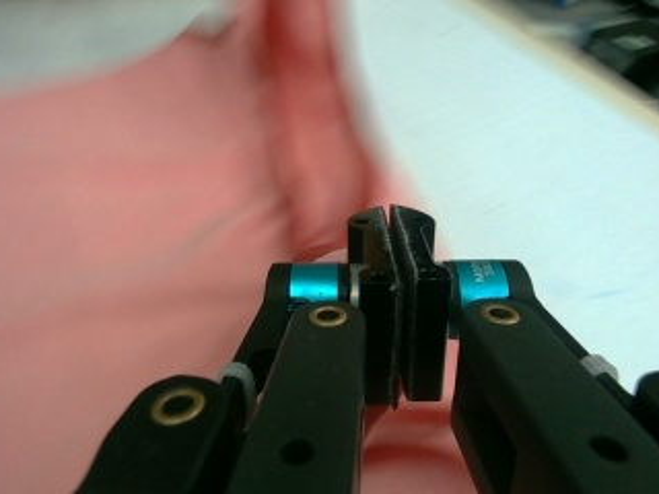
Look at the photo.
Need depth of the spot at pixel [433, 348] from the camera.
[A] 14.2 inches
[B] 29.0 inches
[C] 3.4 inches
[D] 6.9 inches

C

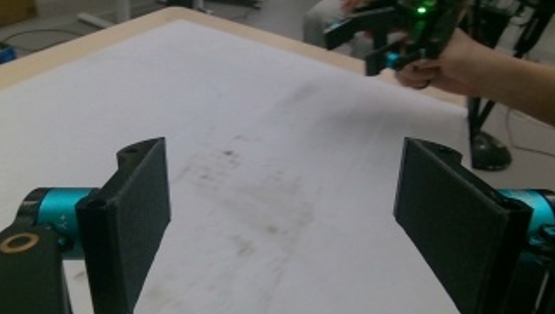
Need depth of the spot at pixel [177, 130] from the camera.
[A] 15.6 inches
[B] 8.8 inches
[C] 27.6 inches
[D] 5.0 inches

A

